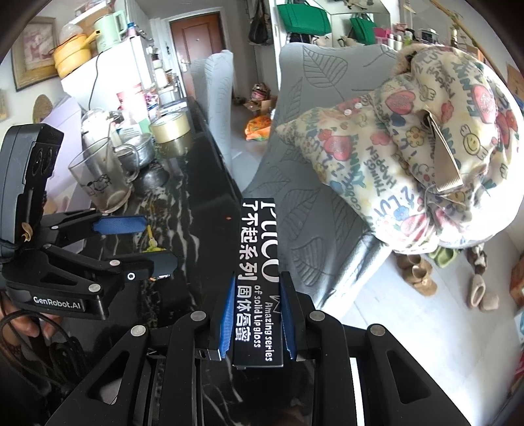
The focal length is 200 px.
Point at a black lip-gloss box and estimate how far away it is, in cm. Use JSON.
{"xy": [257, 327], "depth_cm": 9.6}
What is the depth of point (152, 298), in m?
0.176
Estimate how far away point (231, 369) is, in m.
0.129
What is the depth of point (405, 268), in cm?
85.0
